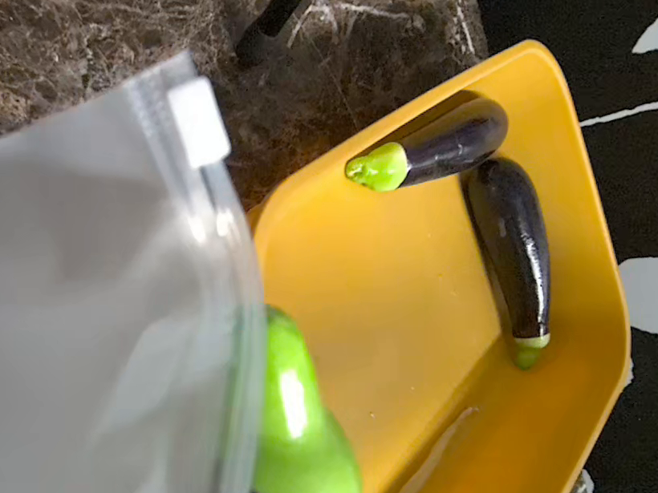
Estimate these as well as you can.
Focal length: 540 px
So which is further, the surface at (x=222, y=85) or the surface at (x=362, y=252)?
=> The surface at (x=362, y=252)
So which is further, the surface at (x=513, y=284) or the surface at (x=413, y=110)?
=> The surface at (x=513, y=284)
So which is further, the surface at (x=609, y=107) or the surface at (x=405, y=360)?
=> The surface at (x=609, y=107)
